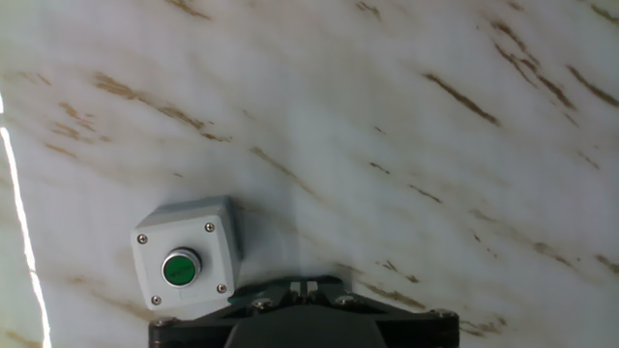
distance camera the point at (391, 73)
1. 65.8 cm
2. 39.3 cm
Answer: 2. 39.3 cm
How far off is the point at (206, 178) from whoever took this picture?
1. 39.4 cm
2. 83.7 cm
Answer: 1. 39.4 cm
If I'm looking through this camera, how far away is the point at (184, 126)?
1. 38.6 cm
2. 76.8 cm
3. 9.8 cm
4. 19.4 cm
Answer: 1. 38.6 cm
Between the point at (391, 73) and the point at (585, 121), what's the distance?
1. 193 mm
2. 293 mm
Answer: 1. 193 mm
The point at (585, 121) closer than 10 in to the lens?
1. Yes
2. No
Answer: 2. No
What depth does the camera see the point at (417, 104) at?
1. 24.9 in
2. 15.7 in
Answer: 2. 15.7 in
